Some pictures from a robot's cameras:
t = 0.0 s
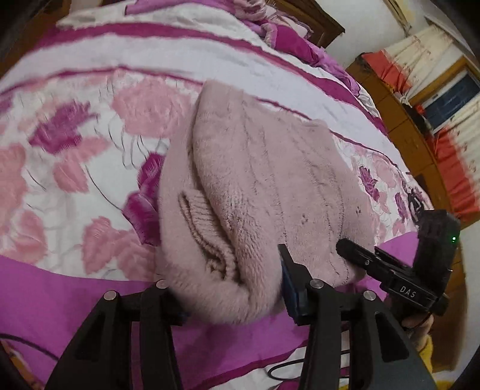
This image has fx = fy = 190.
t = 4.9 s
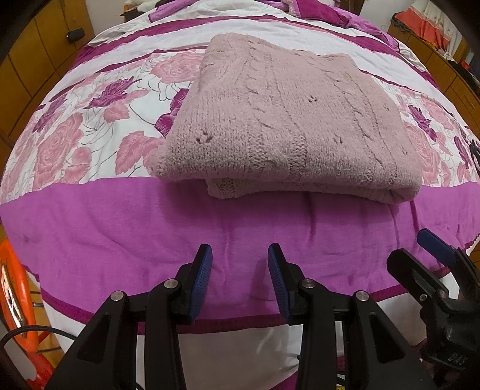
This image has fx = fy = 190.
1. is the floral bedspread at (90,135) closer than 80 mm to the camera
No
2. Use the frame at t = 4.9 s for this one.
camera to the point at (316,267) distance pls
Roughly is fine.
Somewhere near 146 mm.
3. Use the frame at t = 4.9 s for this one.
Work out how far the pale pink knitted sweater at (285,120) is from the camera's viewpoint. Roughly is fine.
It's roughly 102 mm from the lens.
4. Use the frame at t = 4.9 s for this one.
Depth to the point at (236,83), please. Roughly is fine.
The point at (236,83) sits about 124 mm away.
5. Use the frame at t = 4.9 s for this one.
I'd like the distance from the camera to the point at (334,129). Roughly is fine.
It's 101 mm away.
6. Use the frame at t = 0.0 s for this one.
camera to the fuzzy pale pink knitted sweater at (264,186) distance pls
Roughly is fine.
That's 147 mm.
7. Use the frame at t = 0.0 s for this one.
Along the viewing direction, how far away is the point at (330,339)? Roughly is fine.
Depth: 43 mm.
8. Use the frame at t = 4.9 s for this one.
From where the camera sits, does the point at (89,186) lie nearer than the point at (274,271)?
No
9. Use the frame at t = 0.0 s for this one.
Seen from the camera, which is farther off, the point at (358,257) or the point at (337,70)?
The more distant is the point at (337,70).
